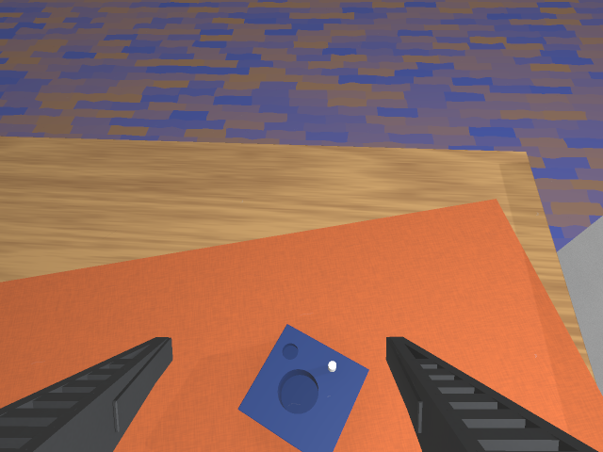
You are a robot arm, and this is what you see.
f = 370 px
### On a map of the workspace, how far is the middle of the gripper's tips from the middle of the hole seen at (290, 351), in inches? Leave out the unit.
2

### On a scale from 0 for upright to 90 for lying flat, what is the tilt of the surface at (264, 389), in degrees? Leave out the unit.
90

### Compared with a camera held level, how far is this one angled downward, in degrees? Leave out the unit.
60

